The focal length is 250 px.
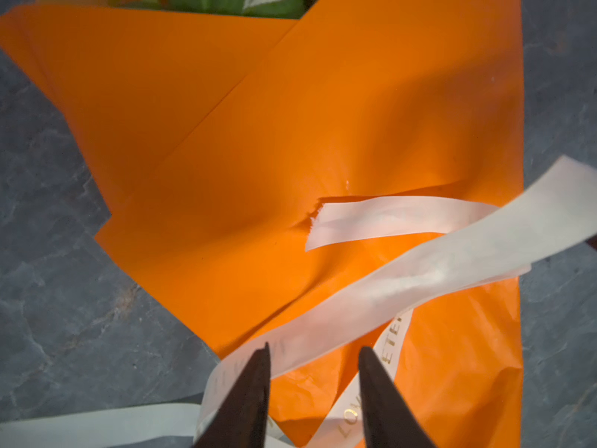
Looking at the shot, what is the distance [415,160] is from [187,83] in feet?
0.441

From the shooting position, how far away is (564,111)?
201 millimetres

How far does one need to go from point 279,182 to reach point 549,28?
0.248m

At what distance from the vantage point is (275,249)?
0.511 ft

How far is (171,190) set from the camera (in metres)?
0.138

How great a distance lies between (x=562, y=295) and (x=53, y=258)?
1.352 feet

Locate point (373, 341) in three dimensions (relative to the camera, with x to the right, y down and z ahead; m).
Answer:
(0.049, 0.071, 0.161)

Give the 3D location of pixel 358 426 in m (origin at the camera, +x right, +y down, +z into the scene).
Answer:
(0.040, 0.123, 0.164)

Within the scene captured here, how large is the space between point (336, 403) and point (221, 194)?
14.6 centimetres

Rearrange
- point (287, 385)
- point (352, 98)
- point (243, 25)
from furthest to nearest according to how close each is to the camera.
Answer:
point (287, 385), point (352, 98), point (243, 25)

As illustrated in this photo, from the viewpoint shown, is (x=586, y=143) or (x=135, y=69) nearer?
(x=135, y=69)

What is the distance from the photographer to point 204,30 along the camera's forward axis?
0.115 m

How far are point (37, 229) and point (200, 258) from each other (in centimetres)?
11.7

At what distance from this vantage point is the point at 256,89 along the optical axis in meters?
0.128

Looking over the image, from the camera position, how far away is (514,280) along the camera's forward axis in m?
0.184

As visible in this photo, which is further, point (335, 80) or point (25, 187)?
point (25, 187)

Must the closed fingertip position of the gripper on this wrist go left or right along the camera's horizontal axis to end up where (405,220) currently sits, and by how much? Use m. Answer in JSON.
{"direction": "right", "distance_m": 0.066}

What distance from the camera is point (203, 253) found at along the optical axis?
0.149 meters

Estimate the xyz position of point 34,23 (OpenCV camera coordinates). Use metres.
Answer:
(-0.112, -0.079, 0.110)

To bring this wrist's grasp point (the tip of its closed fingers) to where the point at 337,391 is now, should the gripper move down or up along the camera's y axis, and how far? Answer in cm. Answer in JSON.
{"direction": "down", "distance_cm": 5.5}

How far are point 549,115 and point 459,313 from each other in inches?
6.77

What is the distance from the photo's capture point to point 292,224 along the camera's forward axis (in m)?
0.154

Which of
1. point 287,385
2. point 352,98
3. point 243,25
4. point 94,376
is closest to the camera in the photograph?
point 243,25

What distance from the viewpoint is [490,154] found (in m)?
0.161

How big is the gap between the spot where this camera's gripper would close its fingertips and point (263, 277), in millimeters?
70

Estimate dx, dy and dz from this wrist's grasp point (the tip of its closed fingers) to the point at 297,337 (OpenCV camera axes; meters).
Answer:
(-0.004, 0.015, 0.059)
